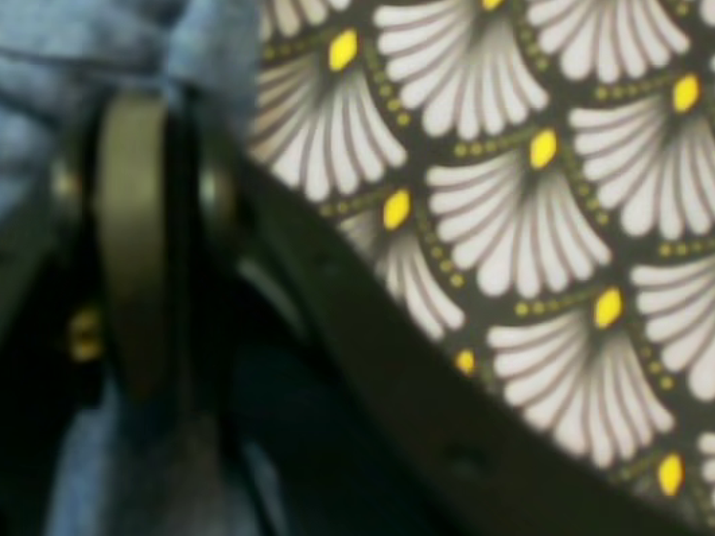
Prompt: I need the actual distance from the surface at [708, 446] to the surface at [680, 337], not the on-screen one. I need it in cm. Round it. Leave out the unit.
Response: 2

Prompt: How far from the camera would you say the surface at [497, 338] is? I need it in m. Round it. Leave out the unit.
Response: 0.13

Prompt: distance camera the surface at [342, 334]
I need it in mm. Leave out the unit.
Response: 74

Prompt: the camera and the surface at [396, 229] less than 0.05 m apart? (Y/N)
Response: N.

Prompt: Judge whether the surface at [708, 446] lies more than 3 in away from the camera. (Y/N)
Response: Y.

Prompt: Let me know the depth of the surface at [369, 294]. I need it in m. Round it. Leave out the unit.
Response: 0.08

